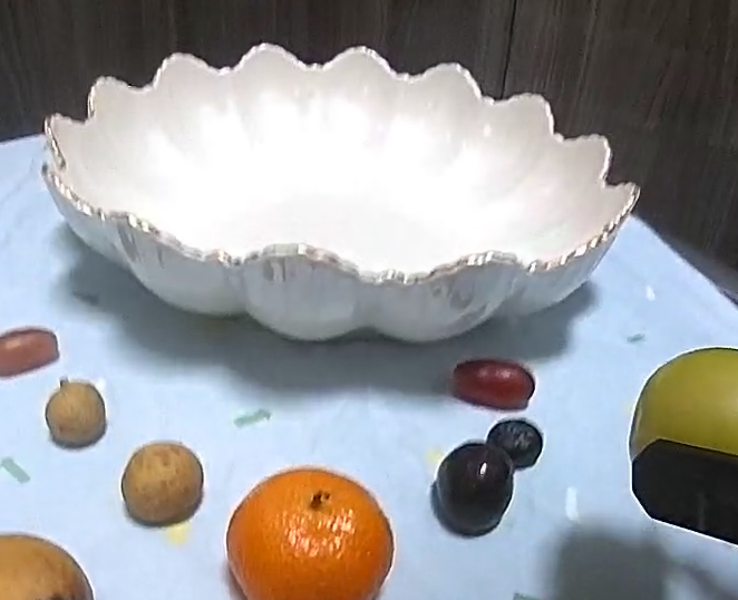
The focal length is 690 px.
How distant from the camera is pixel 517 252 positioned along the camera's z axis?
35.6 centimetres

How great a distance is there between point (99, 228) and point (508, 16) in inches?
16.86

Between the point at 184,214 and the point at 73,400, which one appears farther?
the point at 184,214

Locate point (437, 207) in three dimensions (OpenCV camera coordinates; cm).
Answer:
(4.1, -5.5, 40.2)

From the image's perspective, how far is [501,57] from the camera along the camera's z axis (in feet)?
1.863

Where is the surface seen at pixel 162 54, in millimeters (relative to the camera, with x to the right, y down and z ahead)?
(-218, -294, 733)

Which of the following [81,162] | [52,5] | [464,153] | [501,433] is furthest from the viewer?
[52,5]

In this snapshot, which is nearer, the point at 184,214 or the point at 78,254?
the point at 78,254

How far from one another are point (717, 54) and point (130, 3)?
0.558 metres

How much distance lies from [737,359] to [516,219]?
230 mm

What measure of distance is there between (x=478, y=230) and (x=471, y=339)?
0.312ft

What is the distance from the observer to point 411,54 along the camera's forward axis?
61.1cm

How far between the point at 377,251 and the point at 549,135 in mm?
133

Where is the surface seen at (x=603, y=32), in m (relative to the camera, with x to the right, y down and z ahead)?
(0.194, -0.225, 0.509)

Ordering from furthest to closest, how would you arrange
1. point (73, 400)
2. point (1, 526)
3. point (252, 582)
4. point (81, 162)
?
point (81, 162), point (73, 400), point (1, 526), point (252, 582)

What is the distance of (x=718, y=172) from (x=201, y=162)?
15.63 inches

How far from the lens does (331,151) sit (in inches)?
17.23

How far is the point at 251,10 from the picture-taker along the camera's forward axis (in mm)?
676

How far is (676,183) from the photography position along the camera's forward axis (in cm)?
53.3

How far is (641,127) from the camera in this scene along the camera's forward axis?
52.9 centimetres

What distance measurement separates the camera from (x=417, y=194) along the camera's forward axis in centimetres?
41.3

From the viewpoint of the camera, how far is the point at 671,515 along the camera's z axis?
0.142 meters

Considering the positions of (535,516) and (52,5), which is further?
(52,5)
